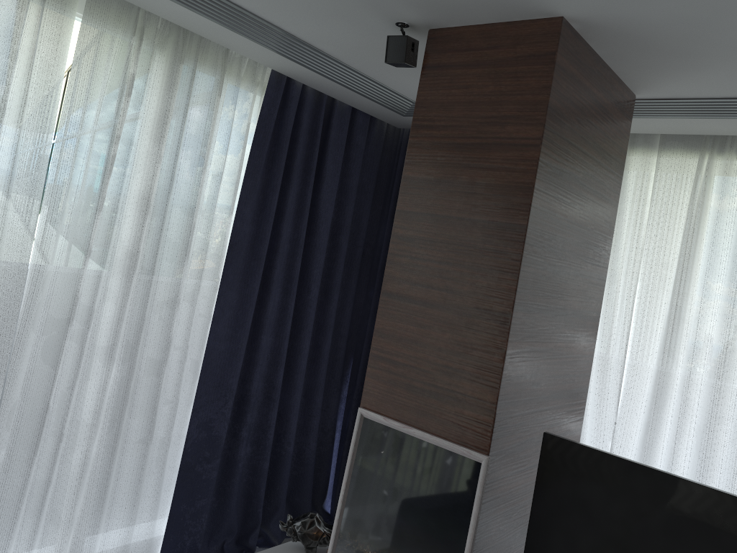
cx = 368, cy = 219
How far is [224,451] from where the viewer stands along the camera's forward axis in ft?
11.0

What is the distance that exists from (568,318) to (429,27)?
45.0 inches

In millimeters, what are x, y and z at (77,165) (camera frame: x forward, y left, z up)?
(2551, 1168, 216)

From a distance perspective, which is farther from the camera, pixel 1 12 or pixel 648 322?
pixel 648 322

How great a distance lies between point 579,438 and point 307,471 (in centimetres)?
183

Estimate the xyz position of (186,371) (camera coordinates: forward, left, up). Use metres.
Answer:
(3.10, 0.89, -0.74)

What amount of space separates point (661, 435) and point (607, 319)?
0.58 metres

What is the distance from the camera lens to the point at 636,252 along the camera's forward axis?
3.15 meters

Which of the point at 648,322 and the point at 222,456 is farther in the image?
the point at 222,456

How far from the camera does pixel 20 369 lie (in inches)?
96.6

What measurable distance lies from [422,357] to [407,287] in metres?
0.24

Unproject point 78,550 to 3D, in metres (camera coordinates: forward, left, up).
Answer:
(2.73, 1.25, -1.42)

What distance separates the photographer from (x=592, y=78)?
219 centimetres

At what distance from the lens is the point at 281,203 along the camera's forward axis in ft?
11.2

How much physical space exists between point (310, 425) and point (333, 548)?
163cm

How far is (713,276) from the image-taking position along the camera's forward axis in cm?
294

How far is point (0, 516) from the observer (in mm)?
2460

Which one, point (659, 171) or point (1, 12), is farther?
point (659, 171)

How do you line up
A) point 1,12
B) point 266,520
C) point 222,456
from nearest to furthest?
point 1,12
point 222,456
point 266,520

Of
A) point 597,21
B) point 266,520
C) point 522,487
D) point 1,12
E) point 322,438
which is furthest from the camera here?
point 322,438

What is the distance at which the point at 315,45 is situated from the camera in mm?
2691

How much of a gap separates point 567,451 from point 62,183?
206cm

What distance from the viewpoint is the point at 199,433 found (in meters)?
3.14
